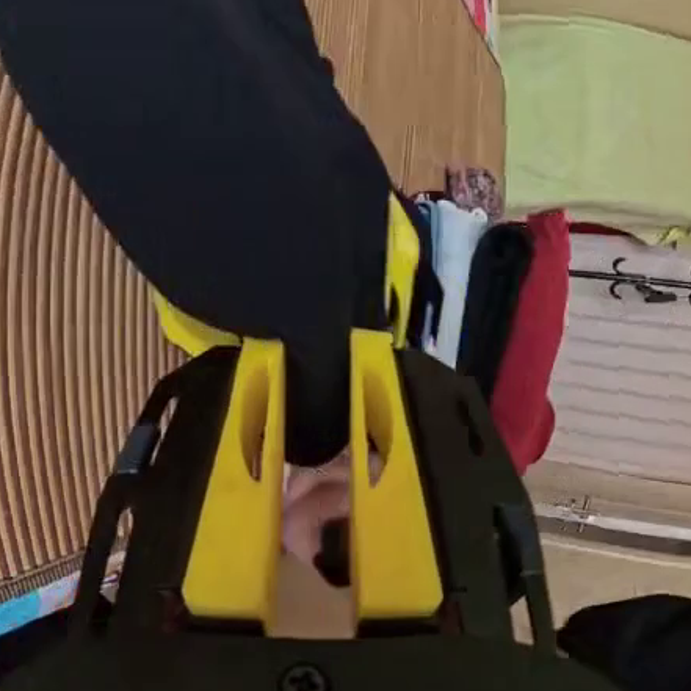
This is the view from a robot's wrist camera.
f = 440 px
So how much further back is pixel 596,5 than pixel 35,209, then? Measure in metres. Answer: 1.25 m
So how much further back is pixel 513,60 than pixel 49,383, then? Measure in metres. Answer: 1.48 m
So how much further back is pixel 615,248 than pixel 577,61, then? Measure in metres. Answer: 0.32 m
Tell me the distance from the viewpoint to pixel 527,60. Measure in metres. Answer: 1.67 m
Give me the direct distance from pixel 35,209 to pixel 49,383. Measure in metres. Answer: 0.09 m
